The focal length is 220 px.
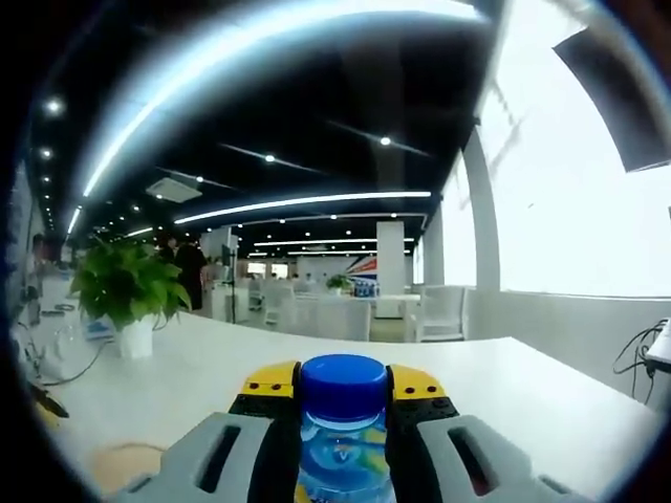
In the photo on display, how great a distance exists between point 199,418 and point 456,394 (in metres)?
0.503

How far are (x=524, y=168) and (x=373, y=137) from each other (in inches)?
80.30

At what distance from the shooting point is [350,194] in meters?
3.930

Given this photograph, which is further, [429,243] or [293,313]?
[429,243]

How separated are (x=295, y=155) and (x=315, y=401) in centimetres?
333.0

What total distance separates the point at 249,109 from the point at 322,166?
1509 millimetres

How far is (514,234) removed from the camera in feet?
4.648

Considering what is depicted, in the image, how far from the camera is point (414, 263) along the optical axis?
5.271m

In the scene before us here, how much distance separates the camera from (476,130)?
1917mm

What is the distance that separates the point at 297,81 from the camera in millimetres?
1711

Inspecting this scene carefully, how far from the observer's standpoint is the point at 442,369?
20.58 inches

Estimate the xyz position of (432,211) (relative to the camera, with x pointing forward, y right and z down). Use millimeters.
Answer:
(4797, 2042, -1083)

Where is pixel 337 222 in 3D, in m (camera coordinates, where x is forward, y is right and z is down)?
(5.003, -0.167, -0.798)

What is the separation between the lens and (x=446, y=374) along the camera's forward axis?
0.480 m

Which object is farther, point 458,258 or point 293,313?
point 458,258

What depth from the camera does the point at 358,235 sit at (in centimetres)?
512.8

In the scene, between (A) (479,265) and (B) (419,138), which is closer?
(A) (479,265)
